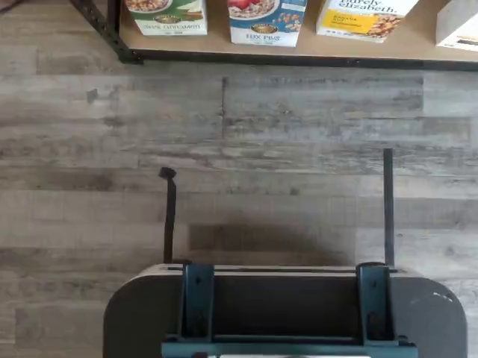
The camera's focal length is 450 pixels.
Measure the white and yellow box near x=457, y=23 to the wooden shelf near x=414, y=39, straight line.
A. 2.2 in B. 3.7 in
B. 3.7 in
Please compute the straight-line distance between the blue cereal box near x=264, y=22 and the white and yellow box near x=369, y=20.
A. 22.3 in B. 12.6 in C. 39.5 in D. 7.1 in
D. 7.1 in
